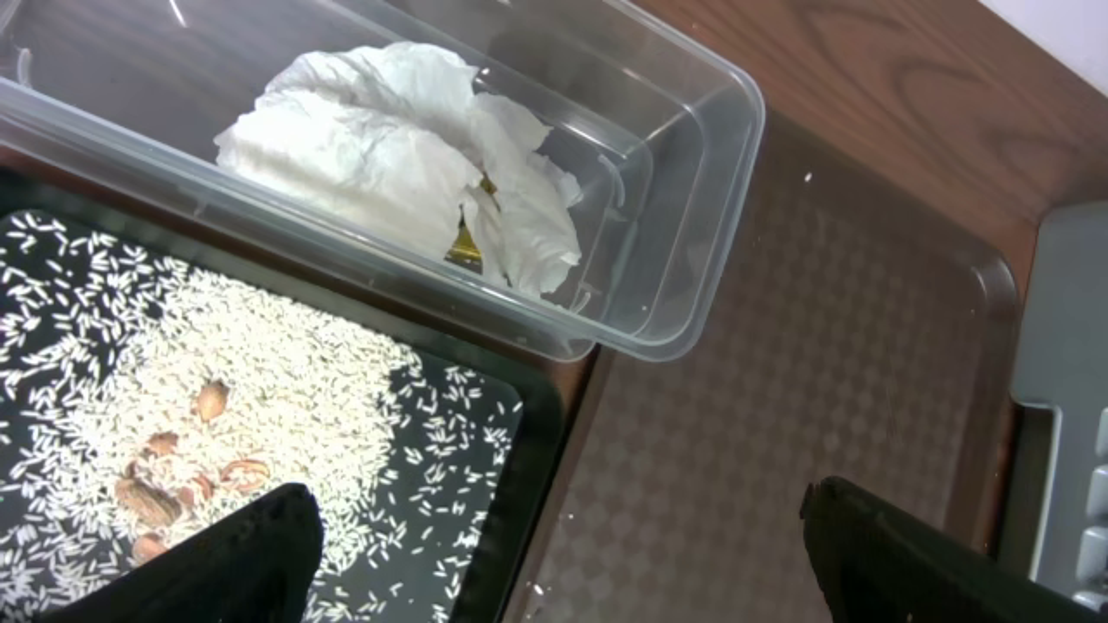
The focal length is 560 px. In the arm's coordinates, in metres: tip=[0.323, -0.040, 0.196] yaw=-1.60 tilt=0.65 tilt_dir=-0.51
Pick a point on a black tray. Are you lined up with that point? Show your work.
Black tray: at (25, 196)
Spot straight below the gripper: (424, 418)
Error right in the picture: about -0.172 m
Error up in the picture: about 0.096 m
Picture right, in the arm's axes = (cos(yaw), sin(yaw)) = (cos(-1.60), sin(-1.60)) = (-0.029, -1.000)
Picture up, in the arm's axes = (-sin(yaw), cos(yaw)) = (1.000, -0.029)
Move = error right * picture right + error up * picture up = -0.172 * (-0.029, -1.000) + 0.096 * (1.000, -0.029) = (0.101, 0.169) m
Target = tip + move = (0.323, -0.040) + (0.101, 0.169) = (0.424, 0.129) m
Length of the move = sqrt(0.101^2 + 0.169^2) = 0.197 m
Lined up (within 0.02 m)? 0.197 >= 0.02, so no
